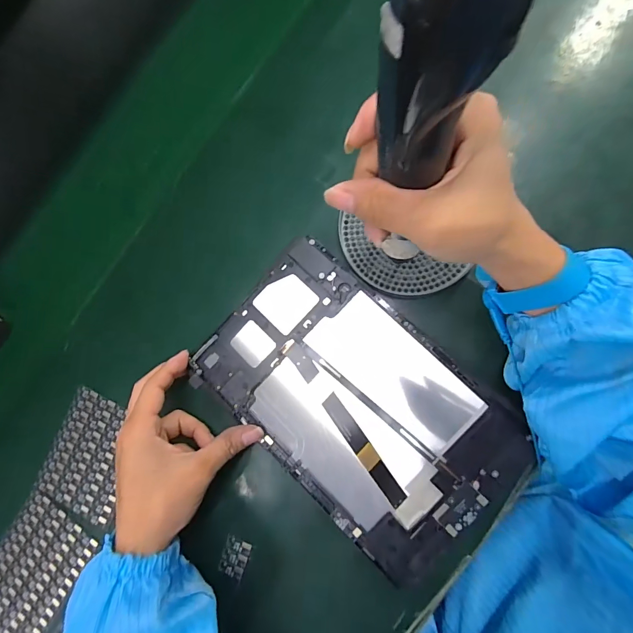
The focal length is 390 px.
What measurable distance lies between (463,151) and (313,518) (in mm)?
293

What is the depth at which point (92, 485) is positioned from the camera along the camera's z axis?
343 millimetres

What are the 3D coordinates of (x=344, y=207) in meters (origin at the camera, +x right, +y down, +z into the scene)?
(0.015, -0.057, 0.204)

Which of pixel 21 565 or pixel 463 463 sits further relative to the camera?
pixel 21 565

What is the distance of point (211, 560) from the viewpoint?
1.038 ft

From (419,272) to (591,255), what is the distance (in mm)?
115

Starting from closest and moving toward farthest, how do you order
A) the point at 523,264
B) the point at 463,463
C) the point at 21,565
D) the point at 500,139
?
the point at 500,139 → the point at 523,264 → the point at 463,463 → the point at 21,565

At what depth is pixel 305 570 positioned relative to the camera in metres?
0.32

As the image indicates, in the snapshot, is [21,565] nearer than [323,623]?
No

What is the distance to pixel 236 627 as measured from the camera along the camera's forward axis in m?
0.31

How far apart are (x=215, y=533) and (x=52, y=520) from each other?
15.3 centimetres

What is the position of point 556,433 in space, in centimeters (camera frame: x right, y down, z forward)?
(15.3, 7.4, 24.8)

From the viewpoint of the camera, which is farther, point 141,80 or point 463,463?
point 141,80

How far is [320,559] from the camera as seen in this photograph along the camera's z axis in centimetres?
31.7

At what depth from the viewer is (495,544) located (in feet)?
1.10

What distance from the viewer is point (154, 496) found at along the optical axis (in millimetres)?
259

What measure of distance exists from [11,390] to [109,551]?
0.22 metres

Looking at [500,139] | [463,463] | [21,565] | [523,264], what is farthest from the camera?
[21,565]

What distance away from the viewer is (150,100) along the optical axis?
382 mm

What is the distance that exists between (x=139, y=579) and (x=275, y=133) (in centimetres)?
37.6

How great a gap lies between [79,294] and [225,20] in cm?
29.9

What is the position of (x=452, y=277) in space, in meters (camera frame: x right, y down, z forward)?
(0.108, -0.031, 0.311)

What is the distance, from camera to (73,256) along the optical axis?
365 mm
